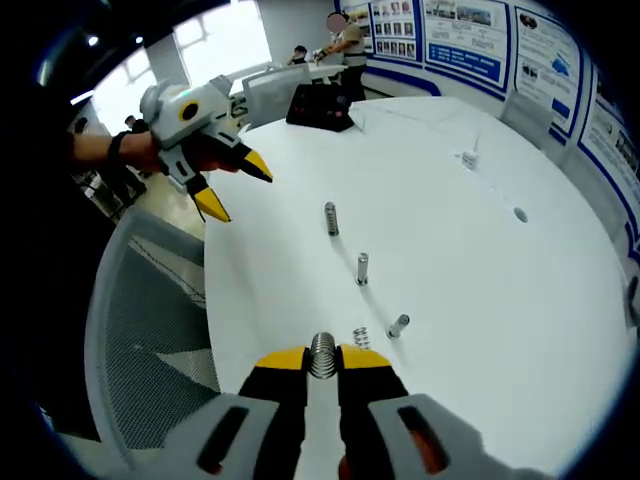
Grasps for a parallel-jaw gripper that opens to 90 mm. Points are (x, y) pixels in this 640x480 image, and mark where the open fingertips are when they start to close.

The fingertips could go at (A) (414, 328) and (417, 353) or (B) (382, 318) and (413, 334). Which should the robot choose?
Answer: B

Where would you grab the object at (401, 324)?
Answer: [[387, 317], [409, 337]]

